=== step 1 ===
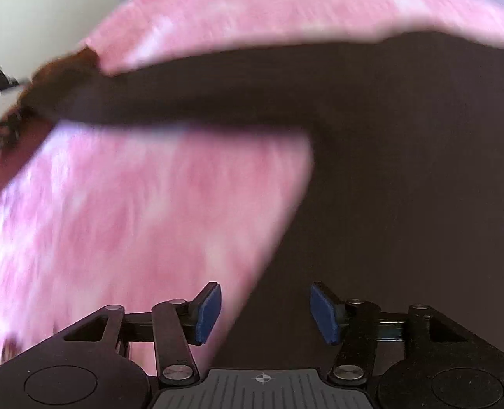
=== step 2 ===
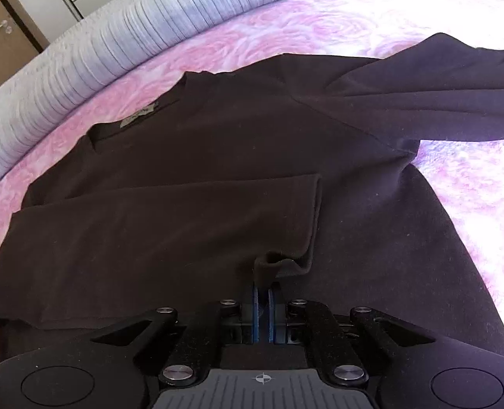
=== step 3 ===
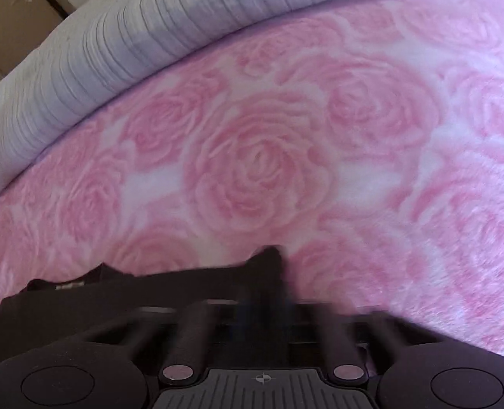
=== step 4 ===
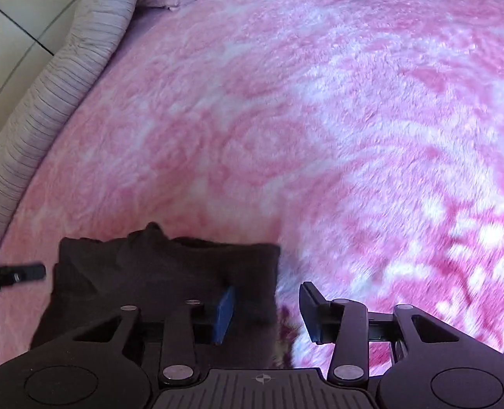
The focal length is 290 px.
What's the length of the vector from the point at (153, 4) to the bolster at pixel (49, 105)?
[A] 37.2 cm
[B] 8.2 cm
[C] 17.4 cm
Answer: A
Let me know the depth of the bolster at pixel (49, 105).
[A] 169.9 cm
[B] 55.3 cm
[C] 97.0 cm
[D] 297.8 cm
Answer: B
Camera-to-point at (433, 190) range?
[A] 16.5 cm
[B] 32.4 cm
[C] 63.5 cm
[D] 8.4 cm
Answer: A
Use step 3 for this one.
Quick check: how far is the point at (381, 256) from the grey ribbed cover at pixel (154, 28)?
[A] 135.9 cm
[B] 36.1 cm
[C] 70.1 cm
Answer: B
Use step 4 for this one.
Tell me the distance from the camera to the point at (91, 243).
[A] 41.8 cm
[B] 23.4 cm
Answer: B
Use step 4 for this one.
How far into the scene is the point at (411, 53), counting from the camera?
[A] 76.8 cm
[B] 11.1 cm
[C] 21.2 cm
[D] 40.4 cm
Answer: C
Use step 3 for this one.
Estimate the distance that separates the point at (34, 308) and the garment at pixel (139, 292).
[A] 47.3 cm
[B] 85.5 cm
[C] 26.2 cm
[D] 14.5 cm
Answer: D
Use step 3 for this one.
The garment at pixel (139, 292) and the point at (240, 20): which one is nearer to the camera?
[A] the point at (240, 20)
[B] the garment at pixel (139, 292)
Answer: B
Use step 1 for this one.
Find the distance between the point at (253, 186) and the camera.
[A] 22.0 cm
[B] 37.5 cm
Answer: A
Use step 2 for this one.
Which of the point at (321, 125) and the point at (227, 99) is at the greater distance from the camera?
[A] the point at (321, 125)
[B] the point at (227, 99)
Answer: B
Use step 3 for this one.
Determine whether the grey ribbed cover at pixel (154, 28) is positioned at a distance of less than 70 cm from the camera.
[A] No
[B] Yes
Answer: B
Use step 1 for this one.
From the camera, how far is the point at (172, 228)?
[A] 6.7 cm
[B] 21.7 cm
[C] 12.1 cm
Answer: B
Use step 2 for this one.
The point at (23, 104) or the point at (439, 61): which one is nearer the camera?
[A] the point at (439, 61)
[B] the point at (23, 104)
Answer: A
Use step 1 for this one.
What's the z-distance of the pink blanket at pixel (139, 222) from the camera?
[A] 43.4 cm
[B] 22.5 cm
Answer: B
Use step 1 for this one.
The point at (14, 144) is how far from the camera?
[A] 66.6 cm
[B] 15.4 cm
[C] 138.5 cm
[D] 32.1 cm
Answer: D
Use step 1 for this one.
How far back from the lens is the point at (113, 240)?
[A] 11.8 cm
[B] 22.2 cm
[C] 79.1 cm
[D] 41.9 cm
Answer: B
